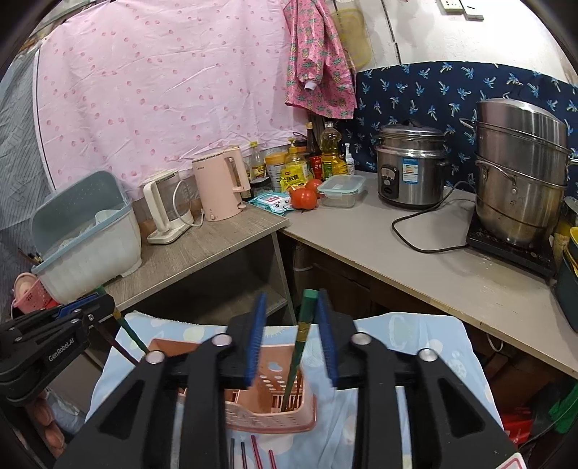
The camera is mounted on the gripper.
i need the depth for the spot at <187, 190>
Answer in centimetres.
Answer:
77.7 cm
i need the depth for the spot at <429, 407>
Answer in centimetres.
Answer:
4.0 cm
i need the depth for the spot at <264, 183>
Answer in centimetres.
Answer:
89.5 cm
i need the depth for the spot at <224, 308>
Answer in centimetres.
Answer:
86.2 cm
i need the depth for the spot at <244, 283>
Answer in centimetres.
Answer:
98.1 cm
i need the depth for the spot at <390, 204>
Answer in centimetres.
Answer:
70.3 cm
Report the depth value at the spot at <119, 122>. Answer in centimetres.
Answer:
52.5 cm
